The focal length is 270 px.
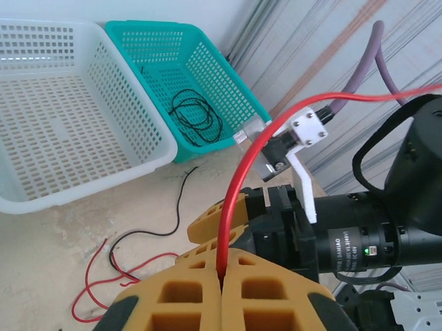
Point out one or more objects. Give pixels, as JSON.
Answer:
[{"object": "coiled black cable", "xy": [193, 114]}, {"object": "red cable", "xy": [238, 186]}]

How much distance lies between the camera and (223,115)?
702 mm

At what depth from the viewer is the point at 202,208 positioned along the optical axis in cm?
54.2

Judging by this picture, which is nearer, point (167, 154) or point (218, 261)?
point (218, 261)

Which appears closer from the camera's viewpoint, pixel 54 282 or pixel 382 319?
pixel 54 282

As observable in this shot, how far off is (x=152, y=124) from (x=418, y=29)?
0.597 metres

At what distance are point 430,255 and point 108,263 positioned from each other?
0.399 meters

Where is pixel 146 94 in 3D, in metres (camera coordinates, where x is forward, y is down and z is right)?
(0.487, -0.125, -0.130)

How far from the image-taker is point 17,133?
44.3 centimetres

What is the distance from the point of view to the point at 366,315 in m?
0.451

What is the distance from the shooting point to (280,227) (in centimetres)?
17.1

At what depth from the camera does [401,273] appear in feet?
2.343

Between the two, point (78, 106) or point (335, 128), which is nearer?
point (78, 106)

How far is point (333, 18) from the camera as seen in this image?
0.683 m

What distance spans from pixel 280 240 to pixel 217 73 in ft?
1.948

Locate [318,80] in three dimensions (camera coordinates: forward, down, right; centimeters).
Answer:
(75.4, -23.3, 28.1)

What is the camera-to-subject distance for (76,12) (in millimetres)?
576

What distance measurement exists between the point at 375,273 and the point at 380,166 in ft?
0.879
